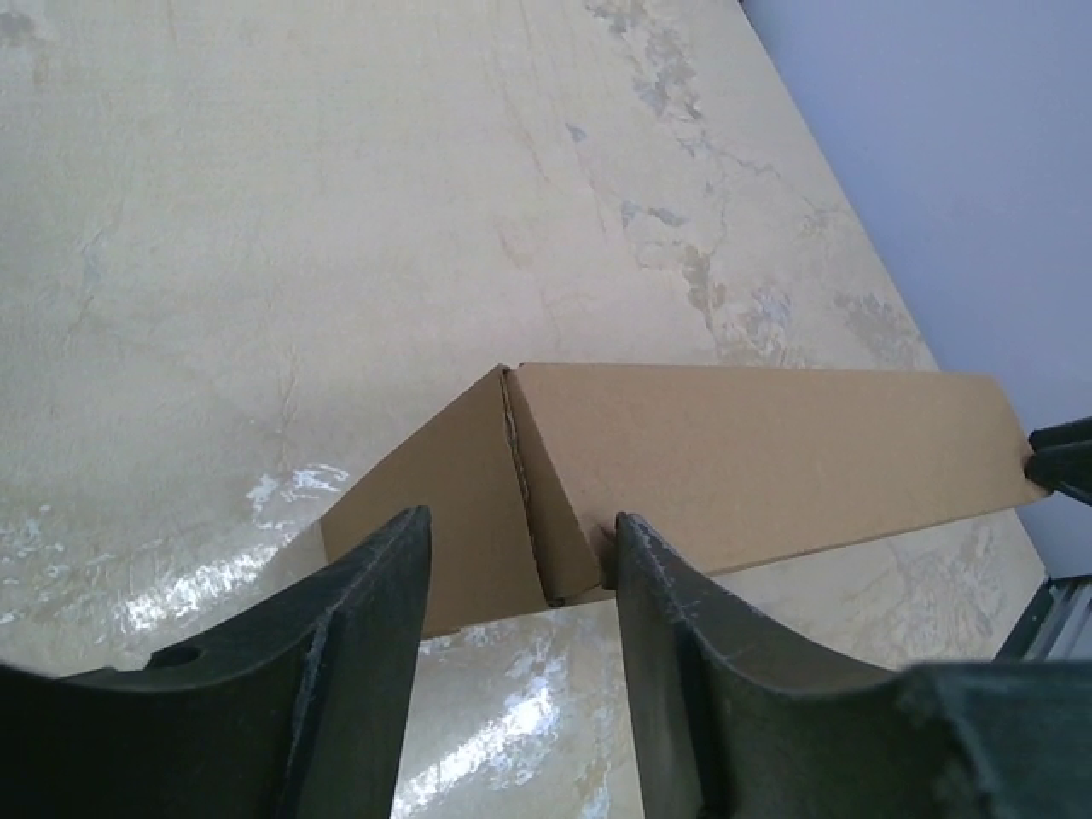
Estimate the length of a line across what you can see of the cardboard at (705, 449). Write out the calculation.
Real size ~ 31.3 cm
Opposite edges: (321, 531), (998, 387)
Size in the image = sqrt((998 - 321)**2 + (531 - 387)**2) = 692 px
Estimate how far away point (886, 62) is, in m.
0.670
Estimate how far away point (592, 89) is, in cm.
52.2
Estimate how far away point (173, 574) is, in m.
0.268
